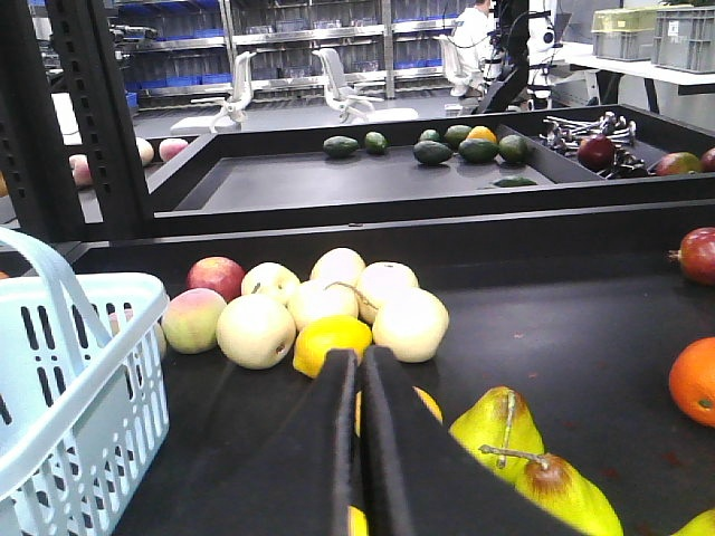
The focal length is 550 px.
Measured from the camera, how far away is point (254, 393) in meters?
0.58

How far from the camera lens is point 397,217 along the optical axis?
92.3 centimetres

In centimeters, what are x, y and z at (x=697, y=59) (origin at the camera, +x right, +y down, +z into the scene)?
(127.6, -71.5, 207.2)

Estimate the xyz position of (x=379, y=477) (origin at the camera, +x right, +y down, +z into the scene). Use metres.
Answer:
(0.004, 0.035, 0.085)

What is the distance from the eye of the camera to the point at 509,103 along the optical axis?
2441mm

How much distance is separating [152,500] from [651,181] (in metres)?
0.85

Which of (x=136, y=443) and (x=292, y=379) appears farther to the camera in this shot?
(x=292, y=379)

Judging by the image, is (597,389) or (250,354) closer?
(597,389)

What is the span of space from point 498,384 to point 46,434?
406mm

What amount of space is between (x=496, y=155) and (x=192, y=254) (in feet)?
2.84

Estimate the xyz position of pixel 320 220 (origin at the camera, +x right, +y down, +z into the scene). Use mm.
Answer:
(-59, -51, 922)

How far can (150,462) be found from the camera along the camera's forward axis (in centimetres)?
48.5

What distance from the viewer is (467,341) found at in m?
0.64

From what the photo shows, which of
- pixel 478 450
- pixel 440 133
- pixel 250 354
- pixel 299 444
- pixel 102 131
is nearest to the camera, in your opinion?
pixel 299 444

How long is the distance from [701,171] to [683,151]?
0.889ft

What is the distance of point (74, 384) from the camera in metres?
0.35

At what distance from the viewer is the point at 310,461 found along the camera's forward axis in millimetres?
74

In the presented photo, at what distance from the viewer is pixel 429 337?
1.903 feet

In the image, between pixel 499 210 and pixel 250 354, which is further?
pixel 499 210

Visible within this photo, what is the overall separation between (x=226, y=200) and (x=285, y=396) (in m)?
0.72

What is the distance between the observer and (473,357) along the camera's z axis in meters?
0.61

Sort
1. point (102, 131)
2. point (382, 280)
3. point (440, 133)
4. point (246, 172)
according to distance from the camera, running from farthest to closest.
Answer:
1. point (440, 133)
2. point (246, 172)
3. point (102, 131)
4. point (382, 280)

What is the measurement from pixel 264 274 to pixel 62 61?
41.0cm
